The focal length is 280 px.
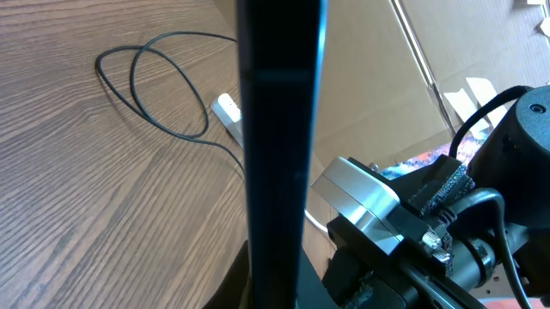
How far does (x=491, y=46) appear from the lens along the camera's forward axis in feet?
2.613

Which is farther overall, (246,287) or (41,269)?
(41,269)

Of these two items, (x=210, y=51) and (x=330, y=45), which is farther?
(x=330, y=45)

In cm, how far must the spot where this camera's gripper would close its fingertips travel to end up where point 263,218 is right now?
4.8

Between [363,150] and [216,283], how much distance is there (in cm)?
76.4

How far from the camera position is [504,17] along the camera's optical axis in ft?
2.495

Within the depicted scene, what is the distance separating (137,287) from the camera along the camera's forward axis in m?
0.289

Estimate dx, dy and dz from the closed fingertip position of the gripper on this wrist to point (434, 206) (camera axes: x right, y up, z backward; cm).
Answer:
(7.4, 1.0, -3.2)

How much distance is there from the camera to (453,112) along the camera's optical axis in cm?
90.1

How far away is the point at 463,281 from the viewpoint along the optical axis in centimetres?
16.6

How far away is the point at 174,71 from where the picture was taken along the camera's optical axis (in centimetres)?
51.1

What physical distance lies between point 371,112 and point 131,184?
797 millimetres

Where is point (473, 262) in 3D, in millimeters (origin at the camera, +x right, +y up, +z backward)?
(121, -65, -169)

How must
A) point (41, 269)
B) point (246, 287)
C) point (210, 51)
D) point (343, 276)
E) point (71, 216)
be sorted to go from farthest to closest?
point (210, 51), point (71, 216), point (41, 269), point (343, 276), point (246, 287)

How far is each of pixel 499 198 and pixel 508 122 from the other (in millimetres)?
40

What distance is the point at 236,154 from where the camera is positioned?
56.4 centimetres

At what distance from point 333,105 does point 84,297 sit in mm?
834

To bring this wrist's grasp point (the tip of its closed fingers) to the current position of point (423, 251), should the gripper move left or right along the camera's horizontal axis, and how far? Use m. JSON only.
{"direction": "right", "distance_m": 0.069}

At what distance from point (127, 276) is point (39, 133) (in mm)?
169

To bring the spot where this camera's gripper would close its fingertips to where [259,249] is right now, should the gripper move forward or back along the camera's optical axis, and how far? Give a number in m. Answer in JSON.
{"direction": "back", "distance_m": 0.039}

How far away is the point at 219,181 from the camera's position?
482mm

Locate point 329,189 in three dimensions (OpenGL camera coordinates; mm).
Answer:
(27, -17, -142)

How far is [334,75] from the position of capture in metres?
0.892

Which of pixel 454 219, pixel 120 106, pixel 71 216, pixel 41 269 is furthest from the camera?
pixel 120 106

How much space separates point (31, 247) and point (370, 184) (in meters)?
0.276

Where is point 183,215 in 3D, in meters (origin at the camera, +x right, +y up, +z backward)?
(-0.127, -0.082, -0.383)
